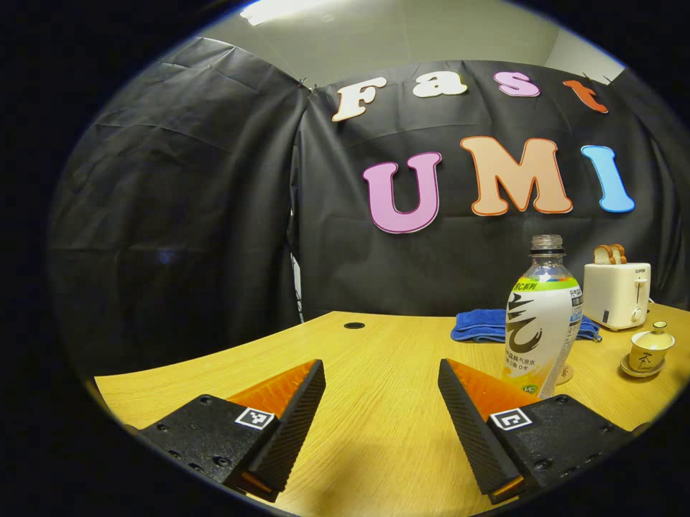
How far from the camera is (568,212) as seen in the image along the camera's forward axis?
46.5cm

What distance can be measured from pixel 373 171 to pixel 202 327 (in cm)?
90.0

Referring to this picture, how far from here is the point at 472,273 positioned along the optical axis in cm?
67.0

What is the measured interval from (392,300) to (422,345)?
0.39 m

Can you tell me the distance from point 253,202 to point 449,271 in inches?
29.70

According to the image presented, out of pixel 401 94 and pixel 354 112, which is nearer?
pixel 401 94

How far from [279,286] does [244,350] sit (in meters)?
0.46

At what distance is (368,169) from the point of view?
0.86m

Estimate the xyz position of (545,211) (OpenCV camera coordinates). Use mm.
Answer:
(626, -180, 510)

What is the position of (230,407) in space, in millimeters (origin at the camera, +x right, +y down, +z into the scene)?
(-53, 70, 69)

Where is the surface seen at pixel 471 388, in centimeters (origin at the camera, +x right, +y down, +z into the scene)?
(6.2, 7.7, 8.7)

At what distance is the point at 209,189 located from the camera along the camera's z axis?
656 millimetres

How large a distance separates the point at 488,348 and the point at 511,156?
0.68 m

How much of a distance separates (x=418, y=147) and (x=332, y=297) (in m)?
0.72

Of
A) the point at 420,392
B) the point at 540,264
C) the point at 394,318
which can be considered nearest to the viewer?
the point at 540,264

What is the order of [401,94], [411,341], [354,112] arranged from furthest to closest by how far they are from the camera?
[354,112]
[401,94]
[411,341]

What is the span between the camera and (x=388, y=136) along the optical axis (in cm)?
79.4

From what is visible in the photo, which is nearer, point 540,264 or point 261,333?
point 540,264

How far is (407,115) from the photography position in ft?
2.45

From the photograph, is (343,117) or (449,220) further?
(343,117)

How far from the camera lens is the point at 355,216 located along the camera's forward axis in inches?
34.14

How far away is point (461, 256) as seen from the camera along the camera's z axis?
0.68 metres

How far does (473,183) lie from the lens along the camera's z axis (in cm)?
62.7
